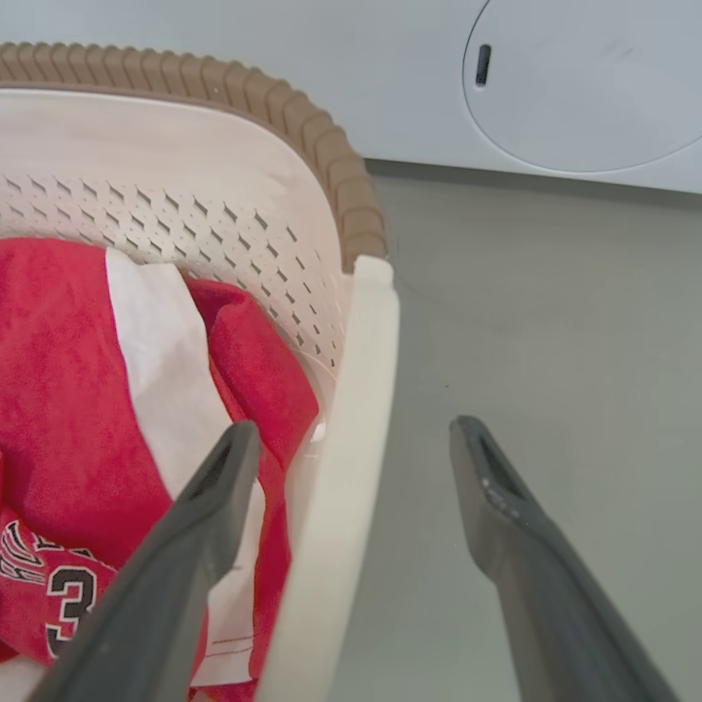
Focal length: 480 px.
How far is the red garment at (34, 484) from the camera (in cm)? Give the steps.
Actual size ~ 16.7 cm
Edge pixels: (4, 658), (77, 243)
Size in pixels = sqrt((77 - 4)**2 + (658 - 243)**2) = 421 px
Distance from the camera = focal length * actual size / size in pixels = 480 * 16.7 / 421 = 19.0 cm
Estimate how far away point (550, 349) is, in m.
0.26
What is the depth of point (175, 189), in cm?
17.7
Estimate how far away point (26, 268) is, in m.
0.19
